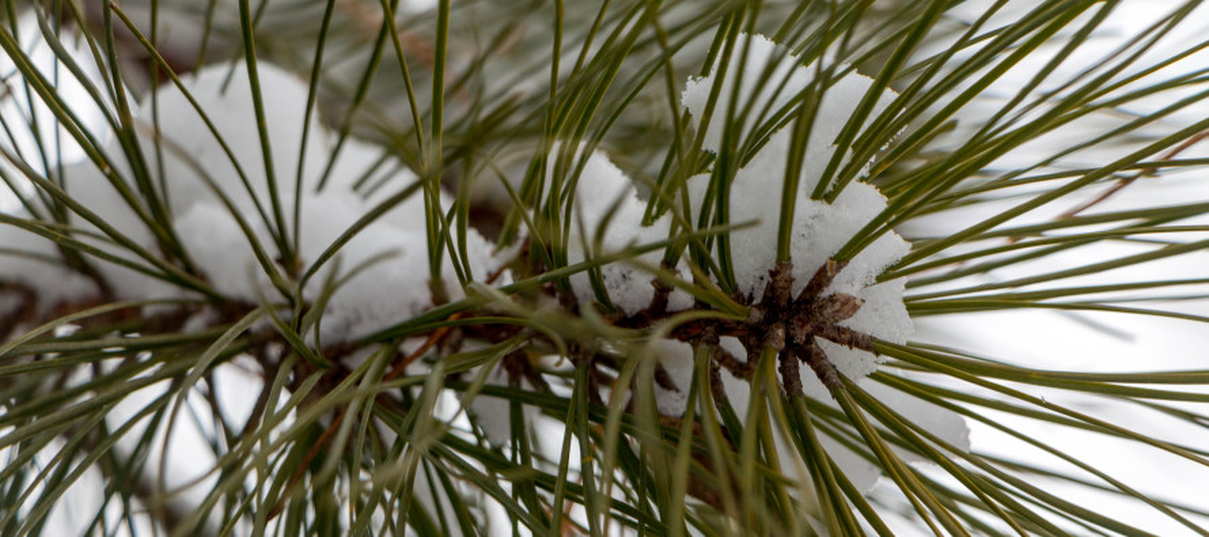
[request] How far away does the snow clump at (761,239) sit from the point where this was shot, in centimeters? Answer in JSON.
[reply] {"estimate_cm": 23.9}
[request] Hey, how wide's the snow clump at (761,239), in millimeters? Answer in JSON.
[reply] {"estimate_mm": 63}
